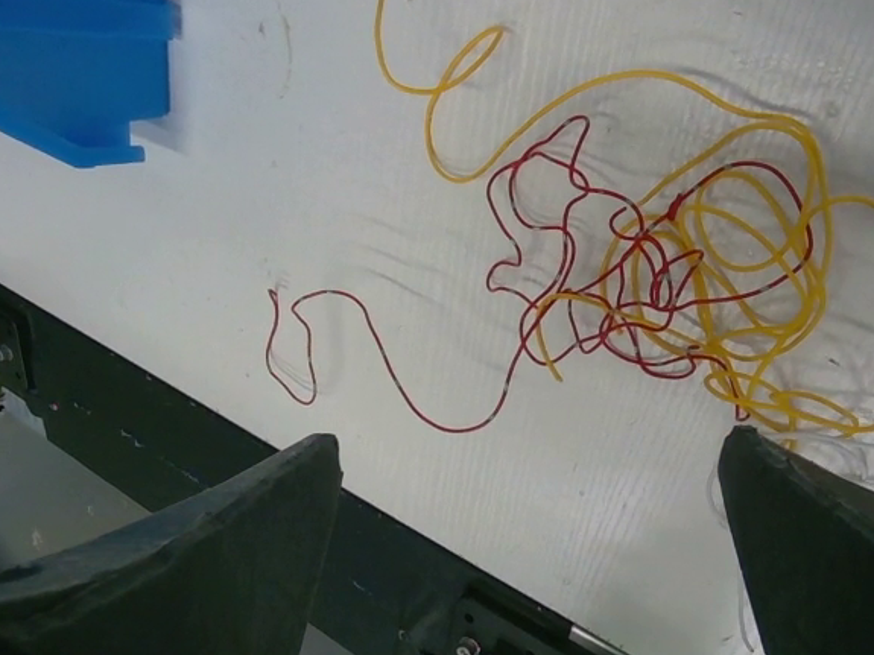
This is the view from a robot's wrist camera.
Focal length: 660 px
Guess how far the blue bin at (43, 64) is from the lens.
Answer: 279 millimeters
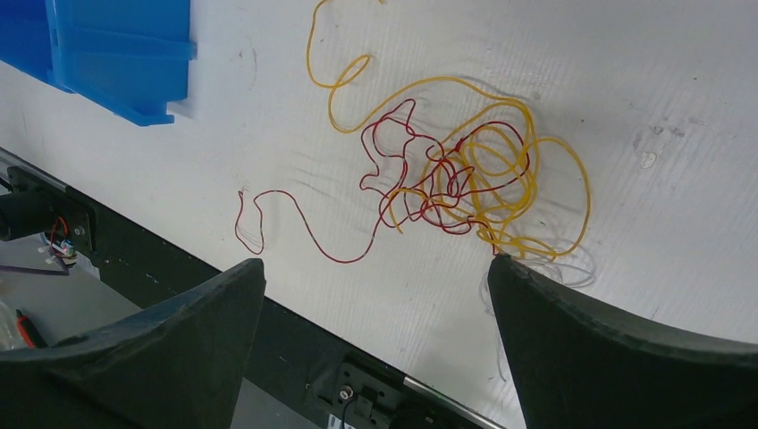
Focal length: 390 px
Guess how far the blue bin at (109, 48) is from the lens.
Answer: 291 millimeters
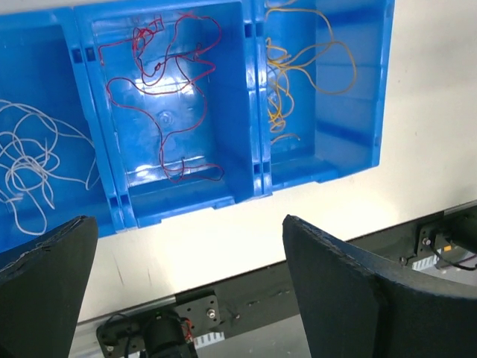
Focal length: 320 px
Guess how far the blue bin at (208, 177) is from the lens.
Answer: 445 millimeters
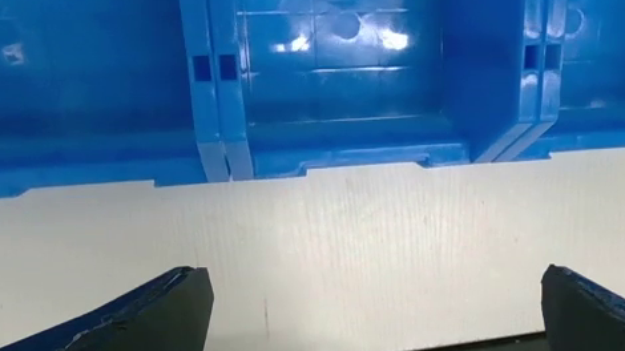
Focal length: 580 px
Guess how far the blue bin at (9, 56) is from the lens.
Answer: 323 millimeters
